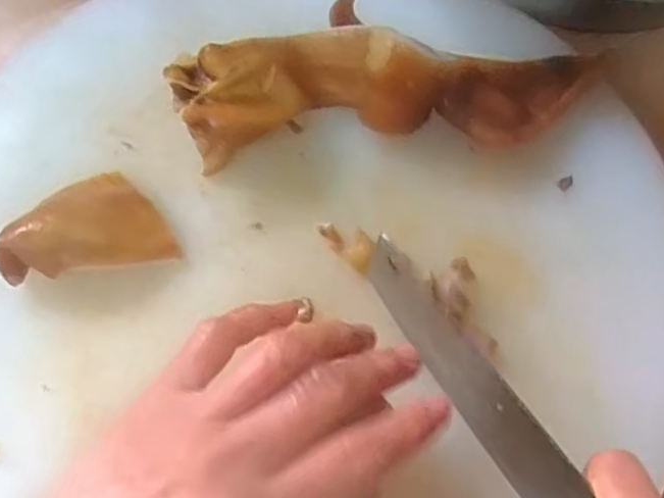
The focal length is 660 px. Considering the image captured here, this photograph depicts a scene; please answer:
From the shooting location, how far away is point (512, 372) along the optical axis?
1.058ft

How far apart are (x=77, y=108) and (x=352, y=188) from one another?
0.16 meters

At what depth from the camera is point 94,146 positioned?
37.3cm

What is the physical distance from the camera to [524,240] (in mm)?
353

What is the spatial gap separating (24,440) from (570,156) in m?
0.32

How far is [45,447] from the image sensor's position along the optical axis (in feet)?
1.01

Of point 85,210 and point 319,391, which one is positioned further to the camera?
point 85,210

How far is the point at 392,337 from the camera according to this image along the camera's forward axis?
1.066 ft

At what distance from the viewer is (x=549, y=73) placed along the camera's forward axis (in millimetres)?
377

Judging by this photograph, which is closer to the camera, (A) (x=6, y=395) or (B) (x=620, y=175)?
(A) (x=6, y=395)

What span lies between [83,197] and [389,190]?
0.16 metres

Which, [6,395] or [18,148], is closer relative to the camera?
[6,395]

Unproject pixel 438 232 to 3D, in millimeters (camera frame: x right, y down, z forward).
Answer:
(57, -9, 354)

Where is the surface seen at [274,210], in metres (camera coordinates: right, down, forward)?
(-0.031, -0.021, 0.362)

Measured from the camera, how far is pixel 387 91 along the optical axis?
0.35 m

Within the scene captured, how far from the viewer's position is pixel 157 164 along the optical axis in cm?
37.4

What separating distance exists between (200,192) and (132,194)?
0.04 meters

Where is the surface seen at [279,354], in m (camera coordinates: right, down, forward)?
(-0.019, 0.038, 0.239)

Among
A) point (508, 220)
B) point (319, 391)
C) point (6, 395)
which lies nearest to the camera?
point (319, 391)

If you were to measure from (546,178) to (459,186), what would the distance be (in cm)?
4.9

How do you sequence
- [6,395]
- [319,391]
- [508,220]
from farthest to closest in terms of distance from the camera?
1. [508,220]
2. [6,395]
3. [319,391]

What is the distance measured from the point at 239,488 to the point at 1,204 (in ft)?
0.73

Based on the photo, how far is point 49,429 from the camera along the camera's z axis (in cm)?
31.2
